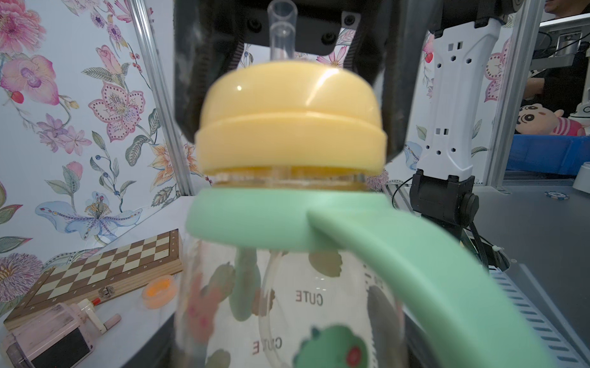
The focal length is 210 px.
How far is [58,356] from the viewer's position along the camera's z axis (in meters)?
0.26

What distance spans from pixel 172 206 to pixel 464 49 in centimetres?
80.4

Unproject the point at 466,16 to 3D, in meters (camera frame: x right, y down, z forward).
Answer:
(0.216, -0.198, 0.265)

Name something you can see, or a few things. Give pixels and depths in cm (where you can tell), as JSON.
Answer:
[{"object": "mint-green two-handled collar", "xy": [287, 219]}, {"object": "clear printed baby bottle", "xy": [287, 306]}, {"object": "small orange lid", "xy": [158, 290], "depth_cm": 35.8}, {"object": "pink-and-black perfume bottle", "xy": [49, 338], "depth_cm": 25.5}]

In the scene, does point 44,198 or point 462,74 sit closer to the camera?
point 462,74

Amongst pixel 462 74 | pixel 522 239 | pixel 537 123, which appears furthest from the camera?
pixel 537 123

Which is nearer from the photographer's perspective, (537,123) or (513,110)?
(513,110)

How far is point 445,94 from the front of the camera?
0.976 ft

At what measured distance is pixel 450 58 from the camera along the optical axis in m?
0.28

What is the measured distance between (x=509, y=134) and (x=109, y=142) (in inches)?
42.97

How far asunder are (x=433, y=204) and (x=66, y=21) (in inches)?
34.71

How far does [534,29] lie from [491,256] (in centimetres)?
49.7

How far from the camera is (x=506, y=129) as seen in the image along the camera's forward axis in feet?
1.86

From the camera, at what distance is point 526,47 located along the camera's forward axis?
49.8cm

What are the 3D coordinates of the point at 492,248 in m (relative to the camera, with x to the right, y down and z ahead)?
(0.356, 0.110, 0.393)

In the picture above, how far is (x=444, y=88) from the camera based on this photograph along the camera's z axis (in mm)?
297

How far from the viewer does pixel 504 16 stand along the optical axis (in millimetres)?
266

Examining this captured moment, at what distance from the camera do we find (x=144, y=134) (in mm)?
688
